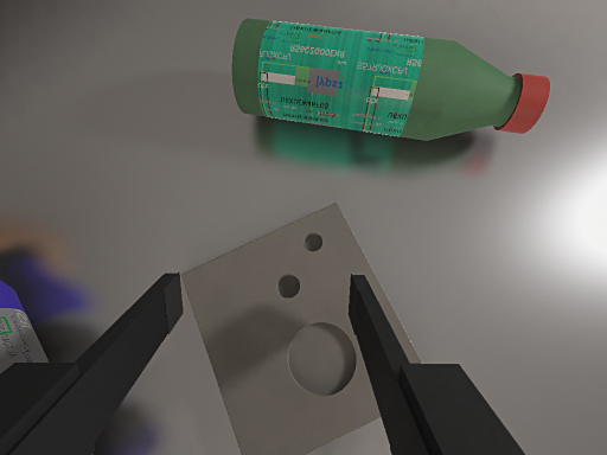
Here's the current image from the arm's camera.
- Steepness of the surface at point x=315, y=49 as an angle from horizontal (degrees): 10
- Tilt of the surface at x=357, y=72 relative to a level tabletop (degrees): 31
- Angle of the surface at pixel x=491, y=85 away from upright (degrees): 62
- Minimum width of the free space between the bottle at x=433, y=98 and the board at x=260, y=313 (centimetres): 4.6
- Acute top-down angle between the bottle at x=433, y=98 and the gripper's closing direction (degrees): 12
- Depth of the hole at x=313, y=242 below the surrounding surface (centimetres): 0.4
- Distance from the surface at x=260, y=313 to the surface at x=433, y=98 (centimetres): 14.4
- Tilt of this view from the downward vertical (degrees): 16
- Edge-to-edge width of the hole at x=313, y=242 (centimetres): 1.1
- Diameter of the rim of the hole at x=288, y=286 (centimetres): 1.3
